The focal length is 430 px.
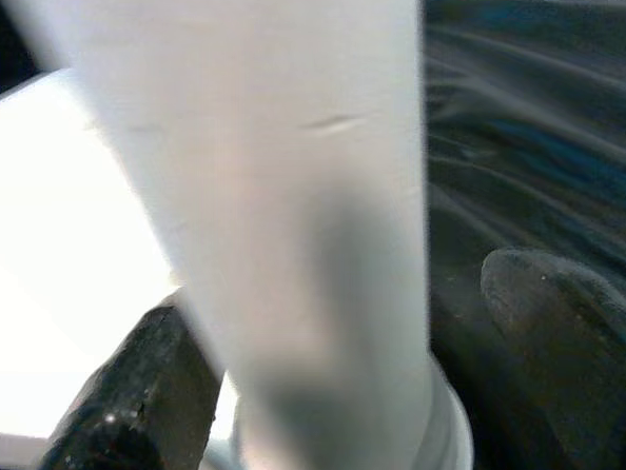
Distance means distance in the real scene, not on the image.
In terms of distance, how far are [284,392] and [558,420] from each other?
50mm

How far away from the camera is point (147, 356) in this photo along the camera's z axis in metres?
0.068

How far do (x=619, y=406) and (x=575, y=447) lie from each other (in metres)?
0.015

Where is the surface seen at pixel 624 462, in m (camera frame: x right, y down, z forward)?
(0.046, 0.034, 0.062)

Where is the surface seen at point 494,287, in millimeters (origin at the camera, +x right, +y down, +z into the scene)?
(41, 12, 96)

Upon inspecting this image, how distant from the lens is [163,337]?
0.071 meters

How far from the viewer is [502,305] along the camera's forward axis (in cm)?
9.3

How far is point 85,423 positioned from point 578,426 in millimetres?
77

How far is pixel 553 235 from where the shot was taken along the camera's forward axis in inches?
6.90

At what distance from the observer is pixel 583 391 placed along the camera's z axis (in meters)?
0.068

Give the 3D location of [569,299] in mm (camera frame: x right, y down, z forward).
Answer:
(44, 11, 72)

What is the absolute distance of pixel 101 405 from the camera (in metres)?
0.061

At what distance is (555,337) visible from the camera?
7.4 cm

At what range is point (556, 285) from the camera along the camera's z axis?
75 mm

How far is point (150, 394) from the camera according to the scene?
0.211ft

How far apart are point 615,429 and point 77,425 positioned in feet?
0.257

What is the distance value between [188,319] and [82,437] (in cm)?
2.6
